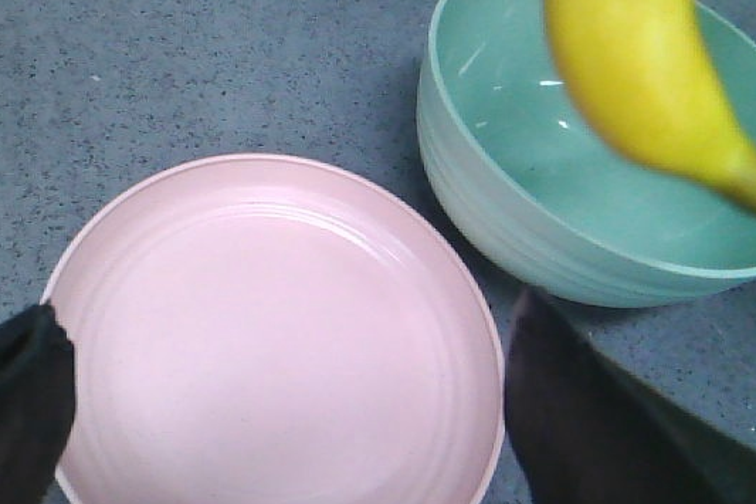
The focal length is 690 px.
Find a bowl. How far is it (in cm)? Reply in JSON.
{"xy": [494, 139], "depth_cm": 40.3}
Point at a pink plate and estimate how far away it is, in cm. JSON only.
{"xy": [288, 352], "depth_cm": 30.9}
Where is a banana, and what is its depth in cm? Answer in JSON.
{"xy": [626, 40], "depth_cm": 17.4}
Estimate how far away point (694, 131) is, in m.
0.175
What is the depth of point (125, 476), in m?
0.257
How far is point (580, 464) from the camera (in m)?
0.089
